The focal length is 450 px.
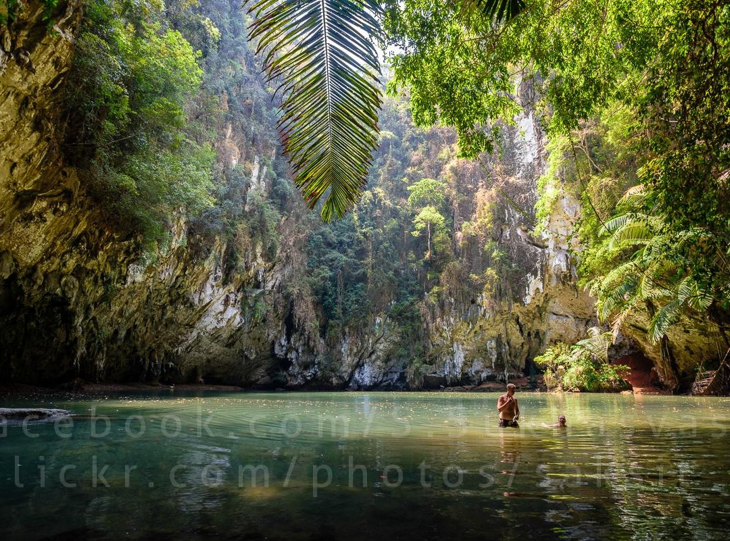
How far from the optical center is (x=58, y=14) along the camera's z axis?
23.4 ft

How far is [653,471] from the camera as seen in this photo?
424 centimetres

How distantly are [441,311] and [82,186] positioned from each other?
20107 mm

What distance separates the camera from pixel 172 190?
13.1m

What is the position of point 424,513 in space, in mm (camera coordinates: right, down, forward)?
(415, 1689, 3105)

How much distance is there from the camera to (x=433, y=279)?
28156 millimetres

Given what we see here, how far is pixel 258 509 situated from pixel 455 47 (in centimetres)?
511

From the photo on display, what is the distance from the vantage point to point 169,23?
55.6 ft

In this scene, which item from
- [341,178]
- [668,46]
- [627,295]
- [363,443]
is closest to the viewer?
[341,178]

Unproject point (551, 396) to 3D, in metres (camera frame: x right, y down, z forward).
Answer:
(7.35, 4.99, 17.66)

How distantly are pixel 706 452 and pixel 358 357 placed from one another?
76.5ft

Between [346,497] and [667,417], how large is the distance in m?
8.62

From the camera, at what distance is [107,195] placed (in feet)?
38.8

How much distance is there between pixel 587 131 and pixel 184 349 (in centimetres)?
2028

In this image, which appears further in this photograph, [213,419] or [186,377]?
[186,377]

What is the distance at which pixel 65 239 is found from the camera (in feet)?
39.4

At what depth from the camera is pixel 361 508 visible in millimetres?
3225

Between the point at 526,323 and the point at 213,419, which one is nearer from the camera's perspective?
the point at 213,419

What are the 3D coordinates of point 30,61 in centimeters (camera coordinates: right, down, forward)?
(-531, -332, 711)

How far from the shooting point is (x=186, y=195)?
524 inches

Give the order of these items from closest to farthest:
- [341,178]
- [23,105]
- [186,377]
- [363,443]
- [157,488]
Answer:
[341,178] → [157,488] → [363,443] → [23,105] → [186,377]

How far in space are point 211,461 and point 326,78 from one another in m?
4.10

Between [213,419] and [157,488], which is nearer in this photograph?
[157,488]
